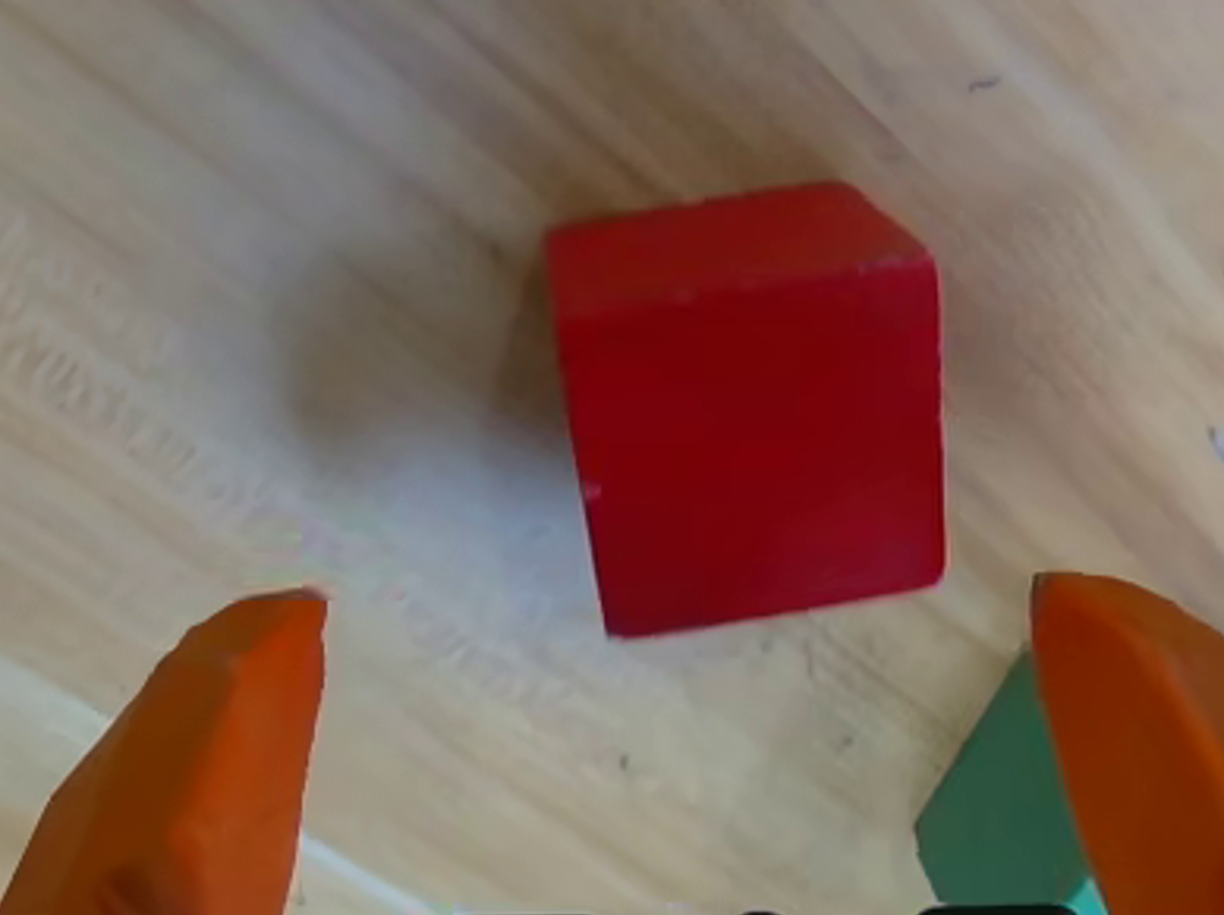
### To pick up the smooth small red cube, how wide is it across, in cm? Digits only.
3.9

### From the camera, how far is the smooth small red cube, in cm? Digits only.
12.9

